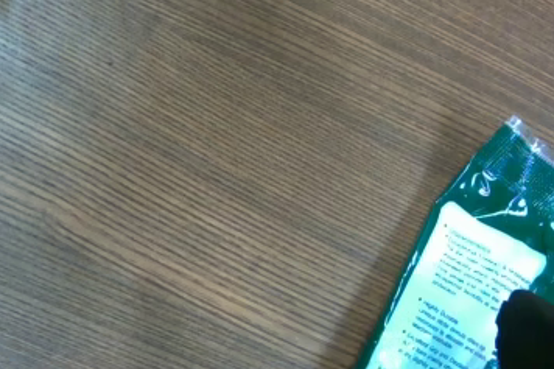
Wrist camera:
**how much further forward from fingertips to the green packet at 529,229
Use inches.**
4.6

**Please say if the green packet at 529,229 is on the left or right of the tool.**
right

